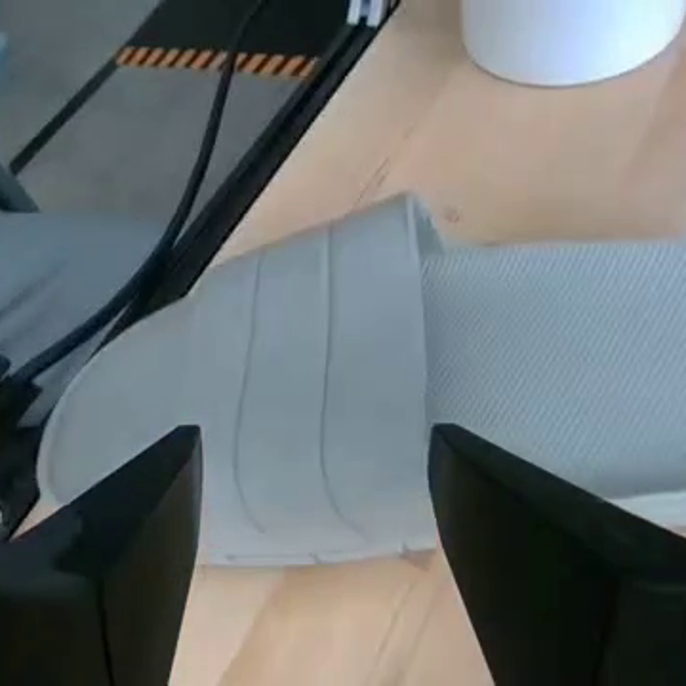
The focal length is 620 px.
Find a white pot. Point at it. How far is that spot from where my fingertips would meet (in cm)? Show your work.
Where the fingertips would meet: pixel (326, 449), depth: about 10.9 cm
White pot: pixel (574, 35), depth: about 25.2 cm
Ahead = object depth - fingertip depth = 25.2 - 10.9 = 14.3 cm
Right of the fingertips: about 11.6 cm
Down from the fingertips: about -14.6 cm
Distance = sqrt(ahead^2 + right^2 + down^2) = sqrt(14.3^2 + 11.6^2 + (-14.6)^2) = 23.5 cm
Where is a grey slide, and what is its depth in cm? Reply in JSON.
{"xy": [408, 389], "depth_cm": 14.0}
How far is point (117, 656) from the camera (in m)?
0.063
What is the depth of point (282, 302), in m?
0.170
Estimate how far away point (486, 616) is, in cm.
8.4
